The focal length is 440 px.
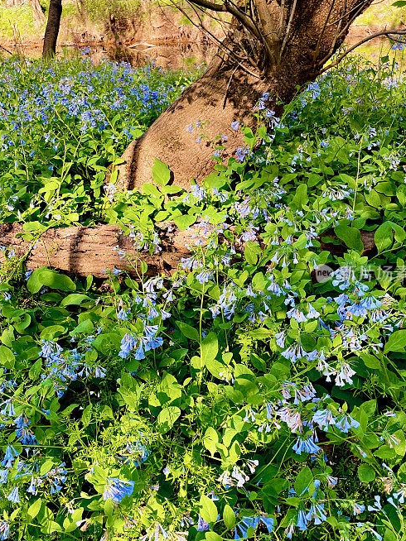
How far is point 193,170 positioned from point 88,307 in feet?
3.82

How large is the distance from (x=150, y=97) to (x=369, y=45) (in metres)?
7.51

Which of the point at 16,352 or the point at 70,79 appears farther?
the point at 70,79

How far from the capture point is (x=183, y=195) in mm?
2658

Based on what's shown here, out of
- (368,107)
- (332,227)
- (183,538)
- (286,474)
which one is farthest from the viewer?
(368,107)

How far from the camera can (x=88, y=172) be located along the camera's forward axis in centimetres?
325

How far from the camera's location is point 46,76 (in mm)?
4680

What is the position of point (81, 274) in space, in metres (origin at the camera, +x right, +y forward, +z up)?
(-0.67, 2.48, -0.02)

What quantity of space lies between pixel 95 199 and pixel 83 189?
24 centimetres

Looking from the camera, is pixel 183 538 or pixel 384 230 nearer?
pixel 183 538

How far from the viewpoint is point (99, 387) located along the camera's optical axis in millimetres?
2026

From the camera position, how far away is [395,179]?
258cm

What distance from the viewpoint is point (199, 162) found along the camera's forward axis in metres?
2.88

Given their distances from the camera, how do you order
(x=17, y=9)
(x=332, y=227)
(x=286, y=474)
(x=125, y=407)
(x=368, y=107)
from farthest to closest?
(x=17, y=9), (x=368, y=107), (x=332, y=227), (x=125, y=407), (x=286, y=474)

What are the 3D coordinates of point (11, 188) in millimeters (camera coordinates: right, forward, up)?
(-1202, 2809, 517)

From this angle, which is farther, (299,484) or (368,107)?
(368,107)

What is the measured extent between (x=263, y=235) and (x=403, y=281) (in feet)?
2.63

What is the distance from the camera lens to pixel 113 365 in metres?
1.97

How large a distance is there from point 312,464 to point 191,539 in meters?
0.53

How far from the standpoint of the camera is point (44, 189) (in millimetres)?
2752

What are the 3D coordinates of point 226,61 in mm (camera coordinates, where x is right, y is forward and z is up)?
(155, 2906, 1367)

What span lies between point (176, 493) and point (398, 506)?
2.63 ft

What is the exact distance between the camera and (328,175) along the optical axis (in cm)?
283
